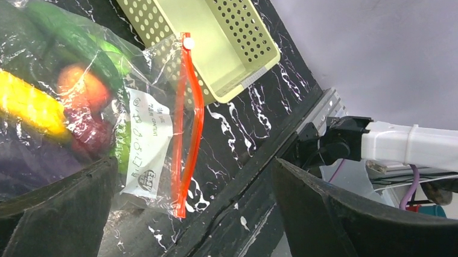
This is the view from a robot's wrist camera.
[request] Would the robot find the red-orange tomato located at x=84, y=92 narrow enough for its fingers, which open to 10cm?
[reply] yes
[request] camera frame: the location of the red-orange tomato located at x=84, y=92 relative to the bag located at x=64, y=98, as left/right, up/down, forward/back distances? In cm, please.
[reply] right: 1.7cm / up: 0.8cm / forward: 1.0cm
